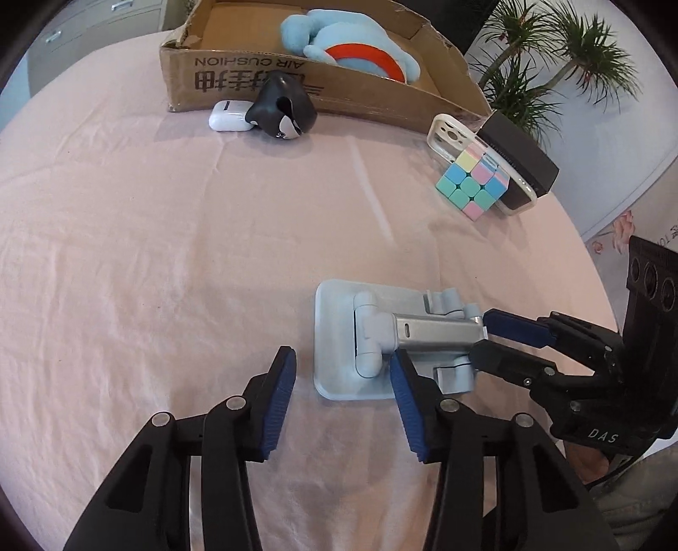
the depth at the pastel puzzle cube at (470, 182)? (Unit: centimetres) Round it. The pastel puzzle cube at (470, 182) sits about 22 cm away.
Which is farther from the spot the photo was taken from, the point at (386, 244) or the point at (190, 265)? The more distant is the point at (386, 244).
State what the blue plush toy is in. The blue plush toy is in an open cardboard box.
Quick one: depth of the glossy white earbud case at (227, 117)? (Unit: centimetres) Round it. The camera is 18 cm from the glossy white earbud case at (227, 117).
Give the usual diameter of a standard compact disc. About 12 centimetres.
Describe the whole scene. A table covered with a pale pink cloth holds a light grey-blue hinged device with a silver bar, a pastel puzzle cube and a few small items, with a cardboard box holding a blue plush toy at the back. Black gripper jaws with blue tips reach in from the bottom, and another black gripper marked DAS comes in from the right. A spiky green plant stands behind the table.
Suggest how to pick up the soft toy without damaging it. Squeeze its body gently and lift.
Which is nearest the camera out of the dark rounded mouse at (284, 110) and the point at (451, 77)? Closer: the dark rounded mouse at (284, 110)
